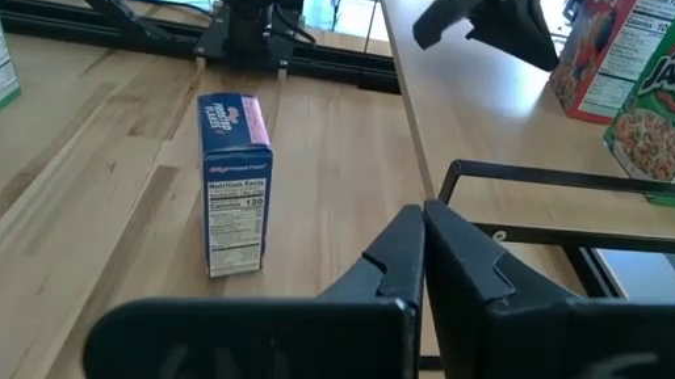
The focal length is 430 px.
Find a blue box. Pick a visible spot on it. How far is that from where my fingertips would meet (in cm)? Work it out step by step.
Where the fingertips would meet: pixel (427, 214), depth ~ 10.9 cm
Blue box: pixel (235, 168), depth ~ 26.8 cm
Forward = object depth - fingertip depth = 26.8 - 10.9 = 15.9 cm
Right of the fingertips ~ -10.5 cm
Down from the fingertips ~ -0.2 cm
Straight-line distance = sqrt(forward**2 + right**2 + down**2) = sqrt(15.9**2 + (-10.5)**2 + (-0.2)**2) = 19.1 cm
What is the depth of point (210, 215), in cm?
28.4
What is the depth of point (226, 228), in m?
0.295
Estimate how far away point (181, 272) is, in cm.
32.4
